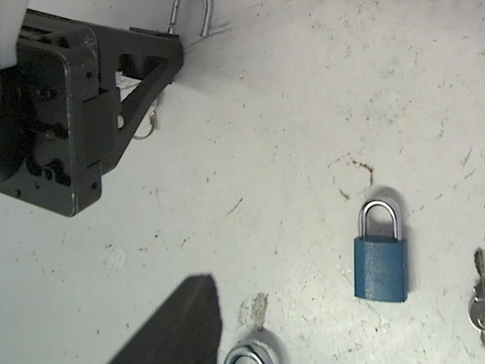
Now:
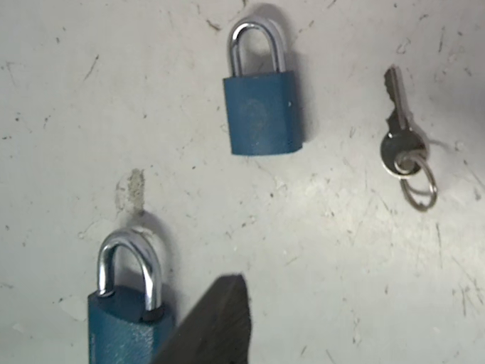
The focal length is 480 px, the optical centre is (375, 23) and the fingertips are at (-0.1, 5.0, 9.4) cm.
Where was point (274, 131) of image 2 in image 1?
[391, 284]
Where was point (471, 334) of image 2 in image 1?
out of view
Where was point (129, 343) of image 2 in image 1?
out of view
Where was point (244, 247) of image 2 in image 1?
out of view
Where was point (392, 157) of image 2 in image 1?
[476, 315]
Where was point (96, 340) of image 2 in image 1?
out of view
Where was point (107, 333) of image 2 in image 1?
out of view
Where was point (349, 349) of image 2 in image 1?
out of view
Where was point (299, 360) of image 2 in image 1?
out of view
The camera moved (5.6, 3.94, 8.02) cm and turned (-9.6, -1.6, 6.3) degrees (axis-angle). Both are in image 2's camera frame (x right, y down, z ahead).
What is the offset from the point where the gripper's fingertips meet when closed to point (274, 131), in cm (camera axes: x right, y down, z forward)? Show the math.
In image 1: (391, 284)
Lens distortion: small
Without the rotation = (391, 284) rotated by (9.6, 1.6, -6.3) degrees = (425, 184)
Shift in x = 425 - 274 = 151 px
Pixels from centre = 425 - 375 = 50 px
Depth = (focal length * move right - pixels from centre * move ahead) / shift = (480 * 5.6 - 50 * 8.02) / 151 = (2688 - 401) / 151 = 2287 / 151 = 15.1 cm
Right of the camera ~ -3.2 cm
Down from the camera ~ 3.2 cm
From the fingertips = (right, down, depth) - fingertips = (-3.2, 3.2, 15.1) - (-0.1, 5.0, 9.4) = (-3.1, -1.8, 5.7) cm
If I closed now, would that point be between the fingertips? no
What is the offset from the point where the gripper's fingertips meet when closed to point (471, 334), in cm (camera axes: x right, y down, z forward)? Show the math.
In image 1: out of view, so can't triangulate
Depth ~ 14.2 cm
Right of the camera ~ 2.8 cm
Down from the camera ~ 8.6 cm
From the fingertips = (right, down, depth) - fingertips = (2.8, 8.6, 14.2) - (-0.1, 5.0, 9.4) = (2.9, 3.6, 4.8) cm
If I closed now, would that point be between the fingertips? no
